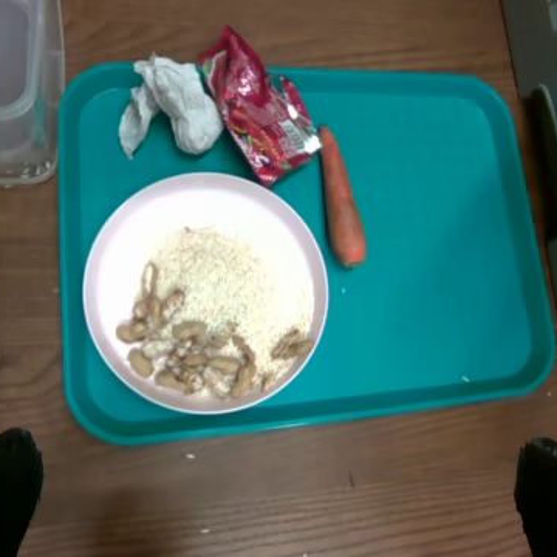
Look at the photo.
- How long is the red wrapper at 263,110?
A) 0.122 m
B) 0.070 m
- A) 0.122 m
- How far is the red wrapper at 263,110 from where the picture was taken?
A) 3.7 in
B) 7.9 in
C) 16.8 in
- C) 16.8 in
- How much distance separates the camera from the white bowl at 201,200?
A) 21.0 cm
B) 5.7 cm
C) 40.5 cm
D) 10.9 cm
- C) 40.5 cm
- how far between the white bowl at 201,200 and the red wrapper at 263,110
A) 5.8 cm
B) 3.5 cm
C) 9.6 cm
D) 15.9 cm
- C) 9.6 cm
